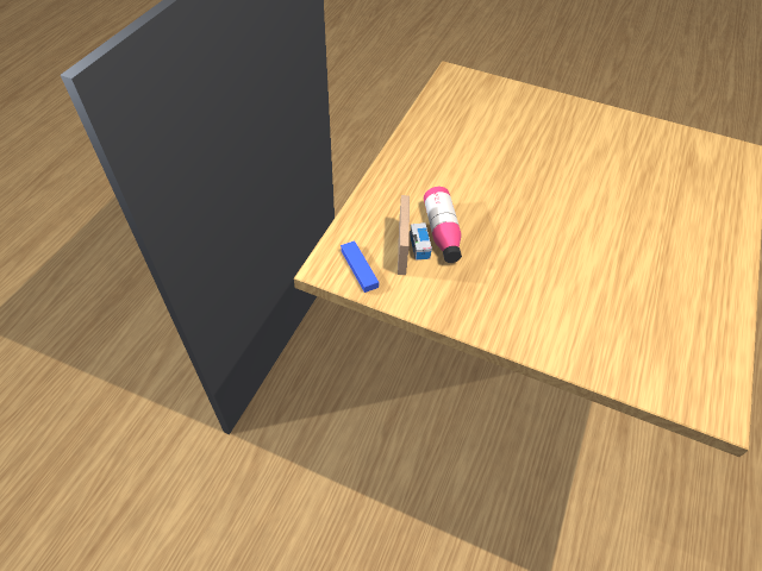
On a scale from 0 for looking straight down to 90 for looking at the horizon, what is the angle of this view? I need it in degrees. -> About 37 degrees.
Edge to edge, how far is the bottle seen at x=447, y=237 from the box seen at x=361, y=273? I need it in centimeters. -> About 12.0 centimeters.
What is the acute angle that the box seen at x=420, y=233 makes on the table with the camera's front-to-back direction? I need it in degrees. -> About 10 degrees.
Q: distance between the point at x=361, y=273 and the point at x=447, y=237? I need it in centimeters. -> About 15.8 centimeters.
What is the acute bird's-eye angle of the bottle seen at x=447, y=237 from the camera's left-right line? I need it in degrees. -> About 82 degrees.
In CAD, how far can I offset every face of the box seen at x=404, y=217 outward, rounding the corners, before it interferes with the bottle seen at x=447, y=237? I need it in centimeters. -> About 3.7 centimeters.
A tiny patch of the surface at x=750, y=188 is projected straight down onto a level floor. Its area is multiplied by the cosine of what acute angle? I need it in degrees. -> About 0 degrees.
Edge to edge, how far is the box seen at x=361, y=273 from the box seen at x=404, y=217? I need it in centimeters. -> About 4.1 centimeters.
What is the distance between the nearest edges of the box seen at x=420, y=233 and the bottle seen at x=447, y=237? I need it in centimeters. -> About 0.9 centimeters.
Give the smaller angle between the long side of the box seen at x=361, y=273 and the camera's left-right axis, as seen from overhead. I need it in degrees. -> About 65 degrees.
